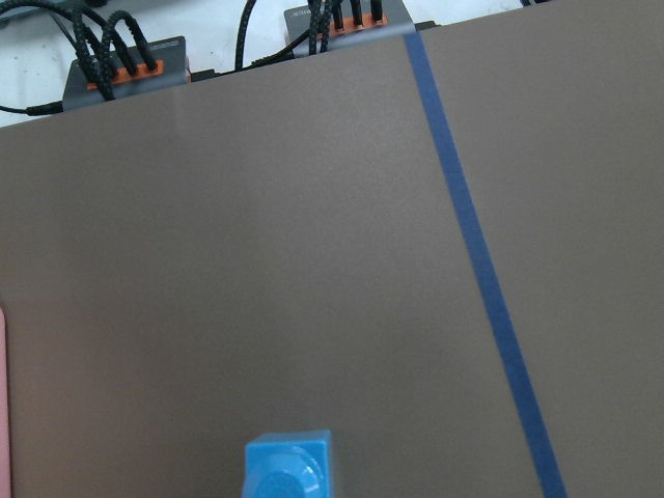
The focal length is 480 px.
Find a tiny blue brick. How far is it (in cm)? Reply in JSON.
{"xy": [286, 464], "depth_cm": 16.8}
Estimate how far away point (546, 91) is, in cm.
26.2
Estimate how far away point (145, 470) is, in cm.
21.8
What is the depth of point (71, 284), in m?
0.243
